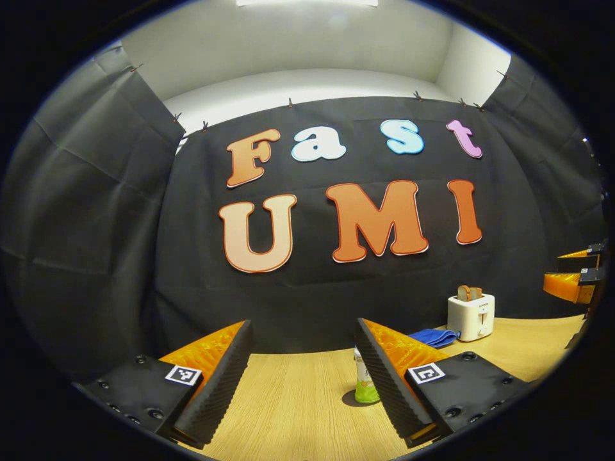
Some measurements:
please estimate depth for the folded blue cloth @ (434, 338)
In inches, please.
18.8
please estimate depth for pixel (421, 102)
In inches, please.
33.3
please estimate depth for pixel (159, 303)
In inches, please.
24.4
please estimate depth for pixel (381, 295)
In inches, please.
25.3
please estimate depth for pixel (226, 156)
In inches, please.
33.6
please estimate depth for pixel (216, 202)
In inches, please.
31.2
